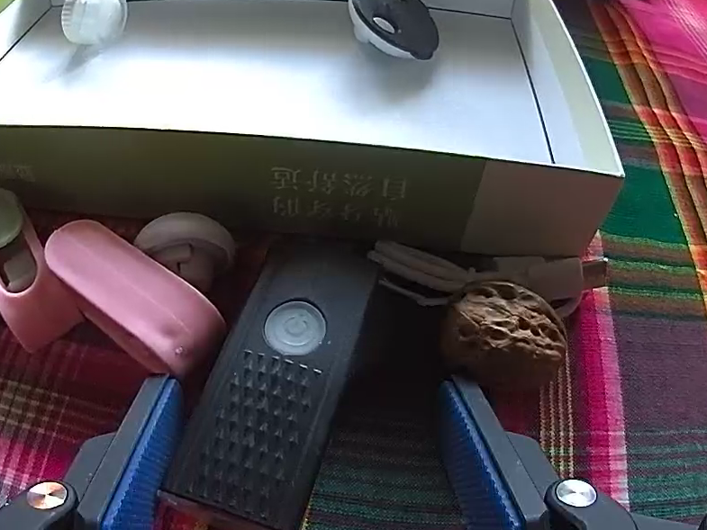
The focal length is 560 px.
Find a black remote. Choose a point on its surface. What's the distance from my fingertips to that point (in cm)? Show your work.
Where the fingertips would meet: at (309, 399), depth: about 12.9 cm
Black remote: at (277, 384), depth: about 10.7 cm
Ahead = object depth - fingertip depth = 10.7 - 12.9 = -2.2 cm
Right of the fingertips: about -0.6 cm
Down from the fingertips: about -0.9 cm
Straight-line distance = sqrt(ahead^2 + right^2 + down^2) = sqrt((-2.2)^2 + (-0.6)^2 + (-0.9)^2) = 2.5 cm
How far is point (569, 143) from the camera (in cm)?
15.6
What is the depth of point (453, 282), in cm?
13.1
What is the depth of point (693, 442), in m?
0.113
